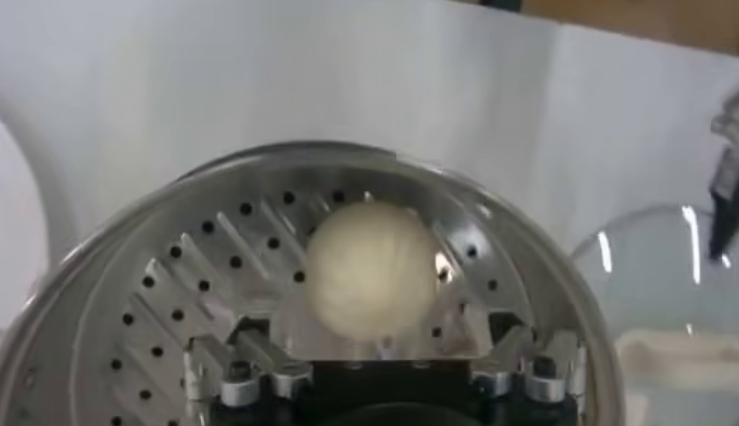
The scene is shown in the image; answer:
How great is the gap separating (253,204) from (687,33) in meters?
1.41

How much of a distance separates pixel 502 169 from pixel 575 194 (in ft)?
0.26

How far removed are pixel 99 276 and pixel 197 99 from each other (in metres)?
0.19

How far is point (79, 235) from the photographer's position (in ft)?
1.25

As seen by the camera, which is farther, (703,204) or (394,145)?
(703,204)

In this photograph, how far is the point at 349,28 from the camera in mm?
394

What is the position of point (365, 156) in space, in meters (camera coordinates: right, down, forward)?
(-0.002, -0.023, 0.194)

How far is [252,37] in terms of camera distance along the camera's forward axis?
38.1 centimetres

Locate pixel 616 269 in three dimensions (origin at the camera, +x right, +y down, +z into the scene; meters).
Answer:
(0.247, 0.056, 0.471)

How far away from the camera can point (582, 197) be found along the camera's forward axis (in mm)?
456

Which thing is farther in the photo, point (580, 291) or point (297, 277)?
point (297, 277)

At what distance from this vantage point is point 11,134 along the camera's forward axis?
357mm

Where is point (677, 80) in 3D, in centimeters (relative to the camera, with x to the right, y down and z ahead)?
(30.1, -12.9, 45.7)

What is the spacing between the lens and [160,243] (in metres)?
0.25

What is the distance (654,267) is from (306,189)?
39.7cm

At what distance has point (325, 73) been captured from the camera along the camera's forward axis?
396 millimetres

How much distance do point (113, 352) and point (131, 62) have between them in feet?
0.77

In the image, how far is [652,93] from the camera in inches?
17.86

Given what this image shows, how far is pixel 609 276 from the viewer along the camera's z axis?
1.543ft

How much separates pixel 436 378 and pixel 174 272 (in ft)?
0.55

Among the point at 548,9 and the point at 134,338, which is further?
the point at 548,9

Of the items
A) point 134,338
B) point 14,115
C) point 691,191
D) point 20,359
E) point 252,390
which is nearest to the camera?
point 252,390

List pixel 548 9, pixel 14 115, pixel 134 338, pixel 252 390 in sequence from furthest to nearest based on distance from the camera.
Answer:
pixel 548 9 > pixel 14 115 > pixel 134 338 > pixel 252 390
